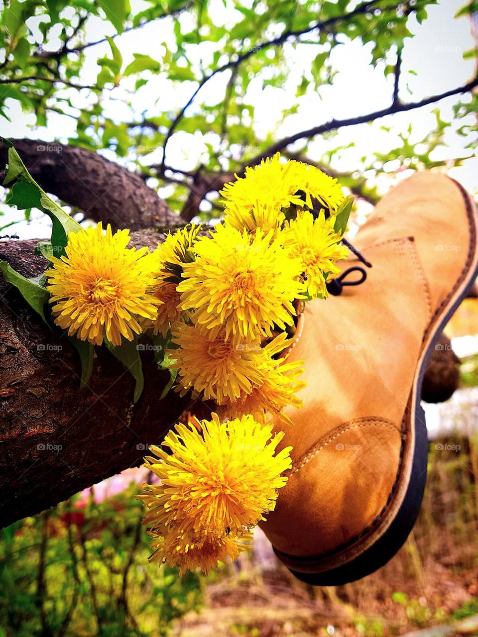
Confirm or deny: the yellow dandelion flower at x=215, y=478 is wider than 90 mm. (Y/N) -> N
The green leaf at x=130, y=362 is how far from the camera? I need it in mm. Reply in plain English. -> About 173 mm.
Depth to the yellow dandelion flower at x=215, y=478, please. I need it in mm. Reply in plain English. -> That's 151 mm.
